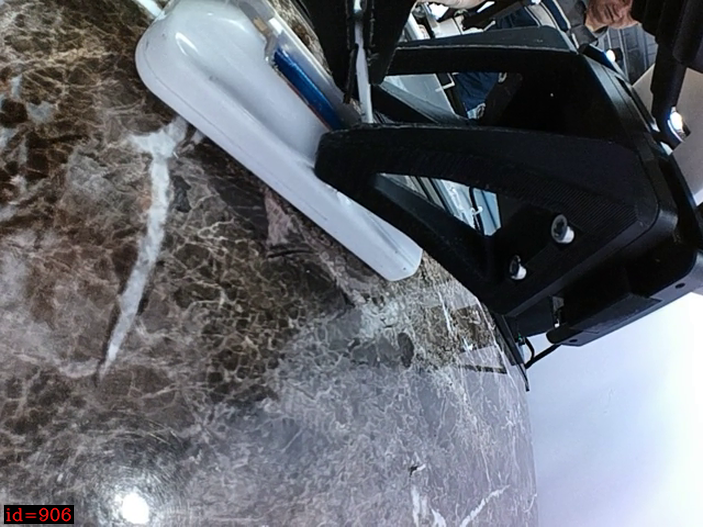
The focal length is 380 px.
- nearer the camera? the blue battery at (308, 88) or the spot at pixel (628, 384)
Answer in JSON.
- {"value": "blue battery at (308, 88)"}
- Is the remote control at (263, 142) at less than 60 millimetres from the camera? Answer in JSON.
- {"value": false}
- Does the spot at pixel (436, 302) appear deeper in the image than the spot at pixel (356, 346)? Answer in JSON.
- {"value": true}
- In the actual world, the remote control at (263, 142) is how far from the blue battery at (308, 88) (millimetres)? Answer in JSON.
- {"value_mm": 26}
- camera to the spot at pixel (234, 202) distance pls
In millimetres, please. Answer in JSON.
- {"value_mm": 89}
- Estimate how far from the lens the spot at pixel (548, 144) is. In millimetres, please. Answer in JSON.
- {"value_mm": 75}
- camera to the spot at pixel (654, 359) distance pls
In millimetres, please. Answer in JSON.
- {"value_mm": 505}
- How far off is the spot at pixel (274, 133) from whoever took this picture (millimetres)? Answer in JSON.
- {"value_mm": 85}
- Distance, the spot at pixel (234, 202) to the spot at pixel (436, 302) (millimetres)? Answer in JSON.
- {"value_mm": 154}
